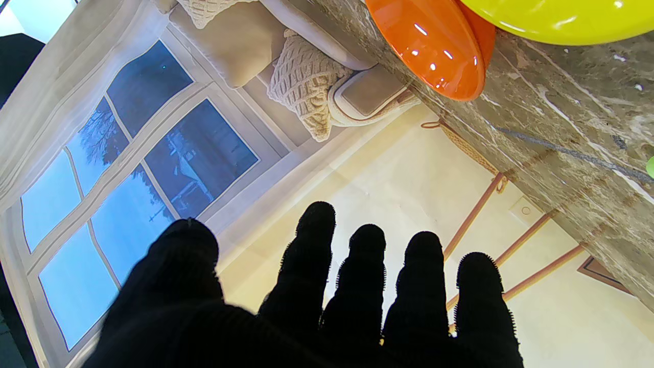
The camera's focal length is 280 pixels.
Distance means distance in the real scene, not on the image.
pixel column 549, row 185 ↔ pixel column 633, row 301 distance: 23.4 cm
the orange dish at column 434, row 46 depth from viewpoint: 25.7 cm
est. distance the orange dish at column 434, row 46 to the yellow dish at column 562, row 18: 15.1 cm
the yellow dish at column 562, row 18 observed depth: 11.7 cm
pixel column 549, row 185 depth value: 36.5 cm
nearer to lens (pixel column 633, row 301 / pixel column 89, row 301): Pixel column 633, row 301
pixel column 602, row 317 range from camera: 40.0 cm
